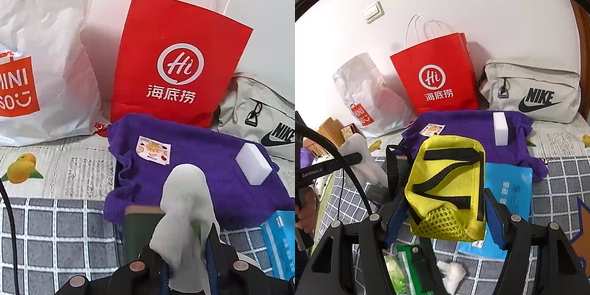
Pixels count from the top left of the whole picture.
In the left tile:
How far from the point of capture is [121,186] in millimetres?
272

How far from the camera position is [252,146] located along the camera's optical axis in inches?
14.96

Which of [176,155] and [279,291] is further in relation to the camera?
[176,155]

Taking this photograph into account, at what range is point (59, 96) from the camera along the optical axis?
0.269 metres

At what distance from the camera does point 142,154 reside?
346 mm

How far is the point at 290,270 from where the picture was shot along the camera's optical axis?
0.594ft

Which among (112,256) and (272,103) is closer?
(112,256)

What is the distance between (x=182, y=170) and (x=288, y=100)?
0.472m

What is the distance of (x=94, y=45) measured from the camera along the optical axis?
39.9cm

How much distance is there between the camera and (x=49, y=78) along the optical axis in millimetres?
238

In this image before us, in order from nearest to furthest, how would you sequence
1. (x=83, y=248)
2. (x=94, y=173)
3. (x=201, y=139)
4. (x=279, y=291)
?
1. (x=279, y=291)
2. (x=83, y=248)
3. (x=94, y=173)
4. (x=201, y=139)

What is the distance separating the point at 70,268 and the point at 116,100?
305 mm

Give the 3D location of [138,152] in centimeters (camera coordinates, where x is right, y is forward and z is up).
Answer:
(-1.5, 34.8, -0.9)

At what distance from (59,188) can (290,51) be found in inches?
26.94

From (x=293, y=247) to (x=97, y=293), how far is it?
282mm

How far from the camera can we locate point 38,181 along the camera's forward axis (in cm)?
27.8

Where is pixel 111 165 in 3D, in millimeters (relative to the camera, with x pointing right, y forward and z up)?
(-62, 334, -28)

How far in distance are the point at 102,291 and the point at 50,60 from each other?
0.860 feet

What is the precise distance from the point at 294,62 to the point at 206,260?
0.666 meters

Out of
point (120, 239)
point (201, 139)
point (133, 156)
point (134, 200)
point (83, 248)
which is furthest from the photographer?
point (201, 139)

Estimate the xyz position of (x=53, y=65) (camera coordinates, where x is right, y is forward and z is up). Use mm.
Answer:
(-131, 229, 113)

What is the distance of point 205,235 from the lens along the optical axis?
0.093 metres

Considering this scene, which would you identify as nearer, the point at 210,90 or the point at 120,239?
the point at 120,239
